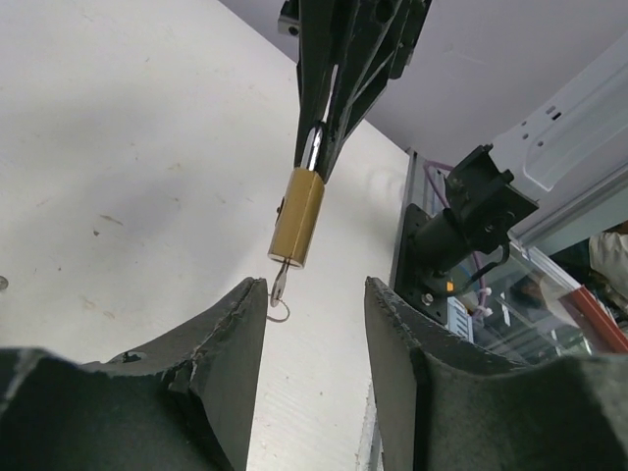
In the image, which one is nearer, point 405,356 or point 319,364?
point 405,356

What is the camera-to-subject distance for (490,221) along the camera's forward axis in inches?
15.60

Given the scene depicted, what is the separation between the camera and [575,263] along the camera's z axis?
1564mm

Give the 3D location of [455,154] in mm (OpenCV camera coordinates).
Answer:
(265, -160, 721)

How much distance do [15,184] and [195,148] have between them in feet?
0.51

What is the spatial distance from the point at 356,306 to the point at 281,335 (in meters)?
0.10

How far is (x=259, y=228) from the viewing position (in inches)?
13.70

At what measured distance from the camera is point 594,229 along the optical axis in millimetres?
726

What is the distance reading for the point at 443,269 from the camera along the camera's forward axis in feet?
1.51

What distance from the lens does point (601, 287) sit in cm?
151.9

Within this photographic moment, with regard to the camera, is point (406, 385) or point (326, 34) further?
point (326, 34)

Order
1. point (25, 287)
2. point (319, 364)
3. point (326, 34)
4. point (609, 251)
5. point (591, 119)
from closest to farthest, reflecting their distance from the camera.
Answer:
1. point (326, 34)
2. point (25, 287)
3. point (319, 364)
4. point (591, 119)
5. point (609, 251)

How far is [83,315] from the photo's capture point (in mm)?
219

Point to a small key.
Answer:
(280, 286)

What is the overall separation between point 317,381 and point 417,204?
14.66 inches

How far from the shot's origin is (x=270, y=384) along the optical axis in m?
0.26

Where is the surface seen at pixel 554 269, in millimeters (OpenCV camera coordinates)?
(498, 62, 790)

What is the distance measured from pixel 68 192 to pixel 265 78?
359 millimetres
